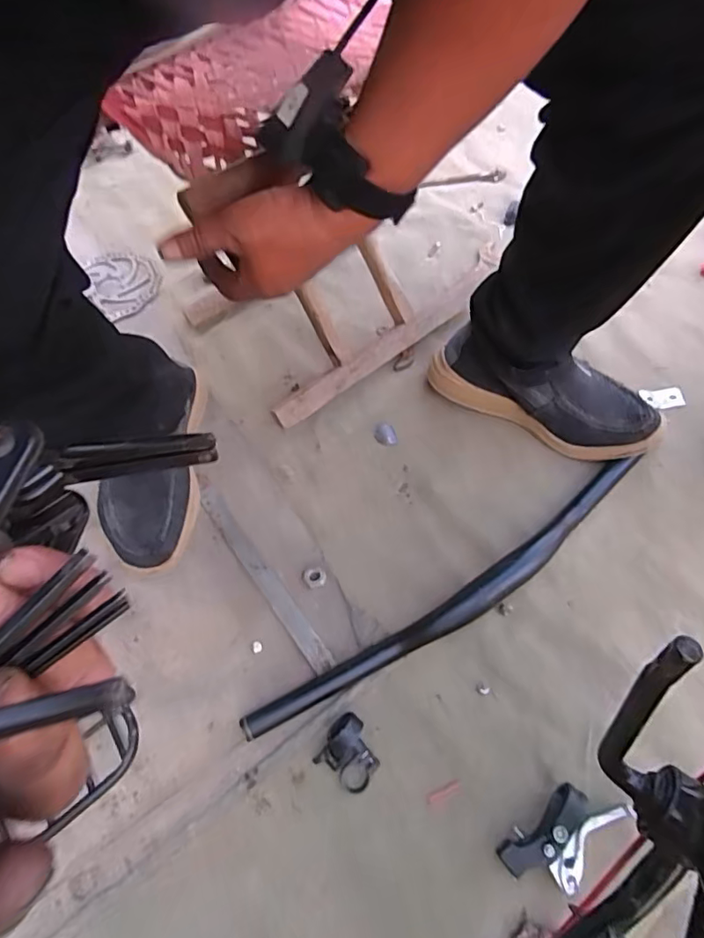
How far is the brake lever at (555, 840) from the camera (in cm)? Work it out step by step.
Opposite edges: (576, 788), (513, 877)
True size ≈ 8.7 cm
Size in the image = √((576 - 513)² + (877 - 788)²) = 109 px
Focal length ≈ 540 px
Depth = focal length · true size / size in the image = 540 · 8.7 / 109 = 43.1 cm
